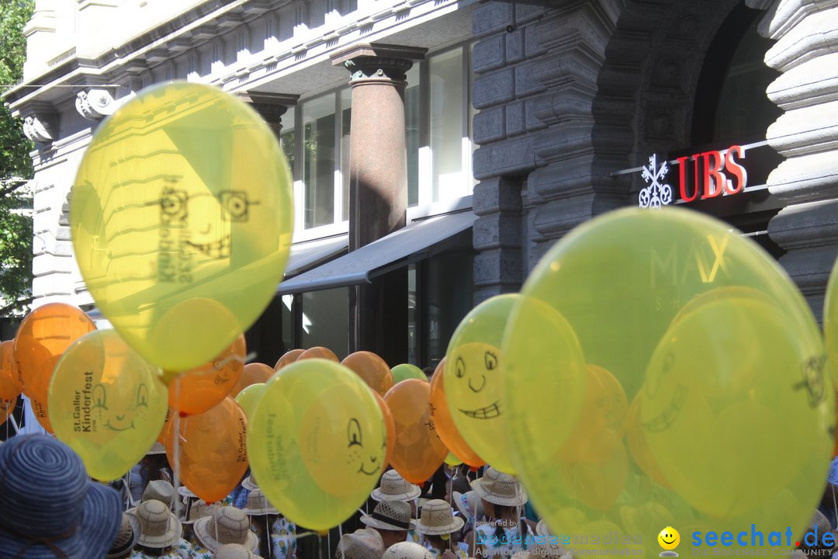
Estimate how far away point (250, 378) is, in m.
8.039
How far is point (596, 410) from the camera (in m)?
3.023
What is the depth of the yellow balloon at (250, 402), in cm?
668.8
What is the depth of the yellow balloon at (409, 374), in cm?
814.1
